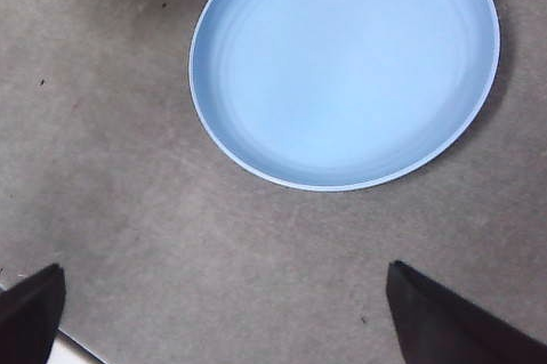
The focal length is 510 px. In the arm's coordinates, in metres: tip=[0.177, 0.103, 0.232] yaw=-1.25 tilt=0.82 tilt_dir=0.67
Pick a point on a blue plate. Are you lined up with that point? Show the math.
Blue plate: pixel (345, 54)
Going straight down, the gripper lands at: (344, 334)
Gap right in the image: about 0.017 m
Gap up in the image: about 0.183 m
Image right, in the arm's axes = (cos(yaw), sin(yaw)) = (cos(-1.25), sin(-1.25)) = (0.315, -0.949)
Image up, in the arm's axes = (-sin(yaw), cos(yaw)) = (0.949, 0.315)
Move = gap right * image right + gap up * image up = 0.017 * (0.315, -0.949) + 0.183 * (0.949, 0.315) = (0.179, 0.042) m
New position = tip + move = (0.177, 0.103) + (0.179, 0.042) = (0.356, 0.145) m
Length of the move = sqrt(0.179^2 + 0.042^2) = 0.184 m
Lined up (within 0.02 m)? 0.184 >= 0.02, so no
